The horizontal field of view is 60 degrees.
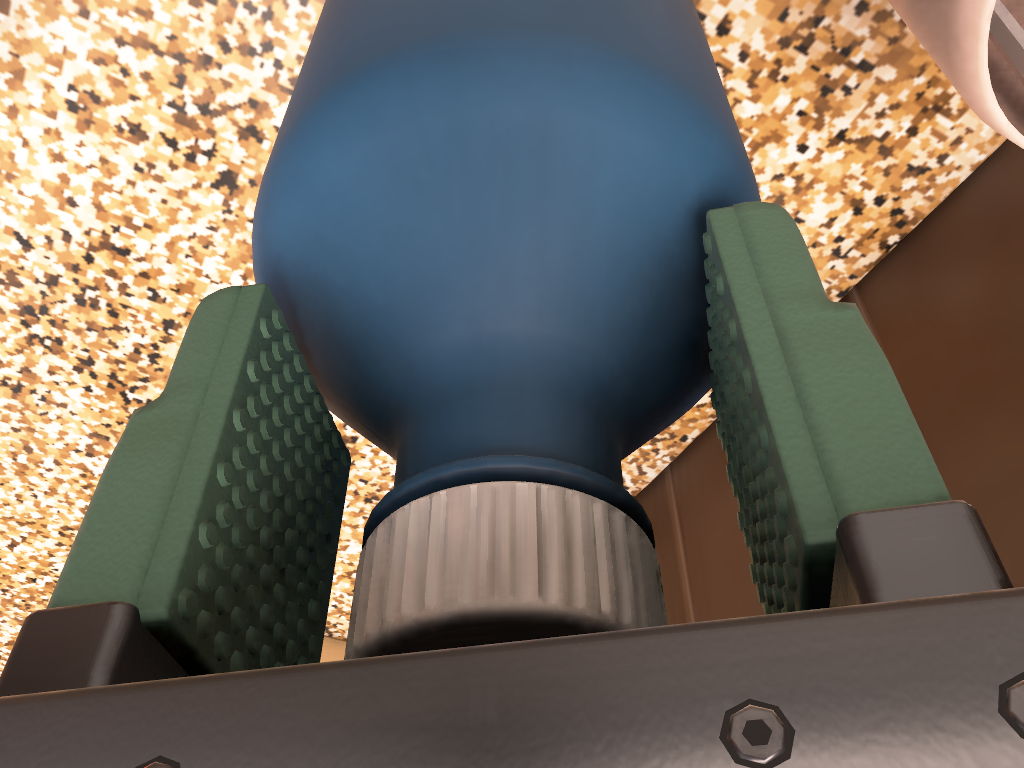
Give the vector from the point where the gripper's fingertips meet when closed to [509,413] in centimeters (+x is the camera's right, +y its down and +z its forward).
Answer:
(0.0, 0.9, -2.4)

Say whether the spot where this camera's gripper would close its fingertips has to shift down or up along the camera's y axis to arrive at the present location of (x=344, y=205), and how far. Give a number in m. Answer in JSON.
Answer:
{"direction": "up", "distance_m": 0.019}

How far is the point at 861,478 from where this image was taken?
0.08 metres

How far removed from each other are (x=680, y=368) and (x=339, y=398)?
51 millimetres

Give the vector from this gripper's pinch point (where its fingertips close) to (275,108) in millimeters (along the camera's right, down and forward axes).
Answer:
(-75, -83, 155)

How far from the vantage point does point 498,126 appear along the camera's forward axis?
0.11 m

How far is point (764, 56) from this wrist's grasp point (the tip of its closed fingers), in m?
0.19

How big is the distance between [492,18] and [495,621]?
0.08 m

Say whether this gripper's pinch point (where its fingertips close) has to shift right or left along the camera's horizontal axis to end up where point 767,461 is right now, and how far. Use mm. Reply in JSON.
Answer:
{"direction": "right", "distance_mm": 27}

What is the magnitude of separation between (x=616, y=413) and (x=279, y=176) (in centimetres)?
5.9

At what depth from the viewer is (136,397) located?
0.38m

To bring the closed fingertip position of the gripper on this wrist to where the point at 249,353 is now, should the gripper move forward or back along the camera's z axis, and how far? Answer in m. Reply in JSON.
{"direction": "back", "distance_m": 0.019}

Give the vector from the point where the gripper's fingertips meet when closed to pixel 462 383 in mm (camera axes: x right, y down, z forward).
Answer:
(-5, 5, -20)

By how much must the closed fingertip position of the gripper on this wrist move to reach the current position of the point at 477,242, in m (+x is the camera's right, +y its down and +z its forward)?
(-0.004, -0.013, -0.017)

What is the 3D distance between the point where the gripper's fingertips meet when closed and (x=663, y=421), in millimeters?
27

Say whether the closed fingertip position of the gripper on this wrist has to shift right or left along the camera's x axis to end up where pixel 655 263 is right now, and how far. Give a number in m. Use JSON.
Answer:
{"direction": "right", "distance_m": 0.020}

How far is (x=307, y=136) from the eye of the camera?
124 millimetres

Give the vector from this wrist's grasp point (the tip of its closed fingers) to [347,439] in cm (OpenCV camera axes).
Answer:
(-7.3, 3.0, 26.9)

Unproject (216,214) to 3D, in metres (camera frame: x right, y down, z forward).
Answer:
(-0.104, -0.060, 0.315)

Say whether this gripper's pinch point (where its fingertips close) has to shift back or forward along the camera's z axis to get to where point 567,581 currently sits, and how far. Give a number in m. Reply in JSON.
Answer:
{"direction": "back", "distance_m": 0.043}
